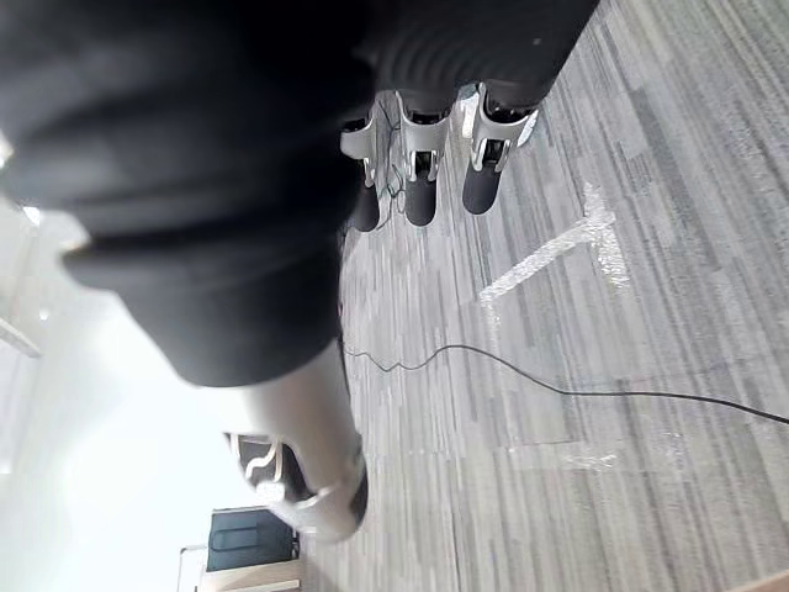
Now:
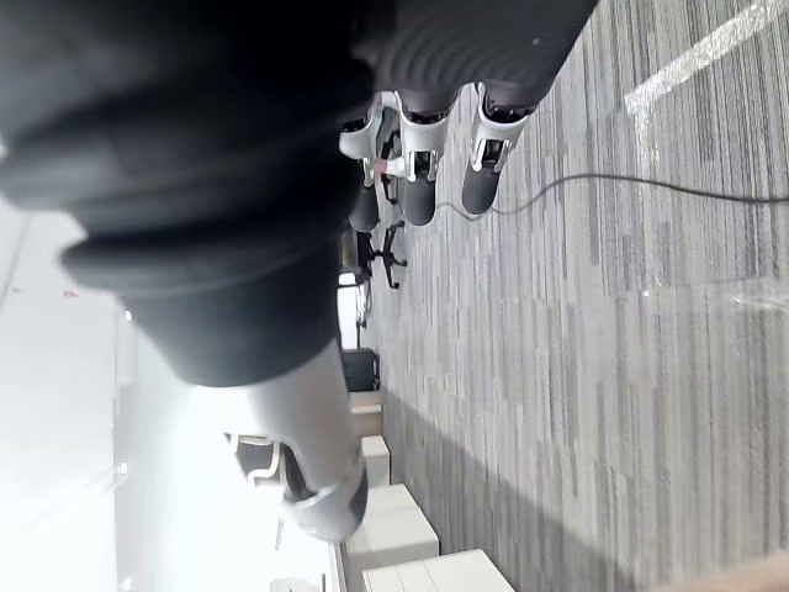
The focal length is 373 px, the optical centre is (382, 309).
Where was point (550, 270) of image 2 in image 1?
[445, 425]
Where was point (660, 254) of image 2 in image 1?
[515, 417]
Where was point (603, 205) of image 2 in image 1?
[474, 372]
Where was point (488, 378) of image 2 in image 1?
[404, 537]
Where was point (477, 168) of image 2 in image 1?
on the gripper
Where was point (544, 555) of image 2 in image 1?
out of view
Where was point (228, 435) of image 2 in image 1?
on the gripper
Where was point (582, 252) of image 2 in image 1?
[465, 410]
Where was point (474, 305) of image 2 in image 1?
[389, 456]
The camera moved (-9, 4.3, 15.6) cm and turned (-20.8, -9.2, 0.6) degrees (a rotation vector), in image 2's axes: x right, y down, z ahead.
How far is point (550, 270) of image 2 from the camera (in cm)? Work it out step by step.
In image 1: (445, 425)
Lens distortion: small
With the camera's turn undone = (445, 425) rotated by (20.8, 9.2, -0.6) degrees = (506, 287)
Parallax in x = 506 - 550 = -44 px
Pixels from centre = 506 - 382 = 124 px
Depth = (focal length * move right - pixels from centre * move ahead) / parallax = (373 * (-9) - 124 * 15.6) / (-44) = (-3357 - 1934.4) / (-44) = -5291.4 / (-44) = 120.3 cm
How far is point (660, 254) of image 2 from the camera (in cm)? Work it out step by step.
In image 1: (515, 417)
Lens distortion: small
With the camera's turn undone = (515, 417) rotated by (20.8, 9.2, -0.6) degrees = (582, 279)
Parallax in x = 582 - 660 = -78 px
Pixels from centre = 582 - 382 = 200 px
Depth = (focal length * move right - pixels from centre * move ahead) / parallax = (373 * (-9) - 200 * 15.6) / (-78) = (-3357 - 3120) / (-78) = -6477 / (-78) = 83.0 cm
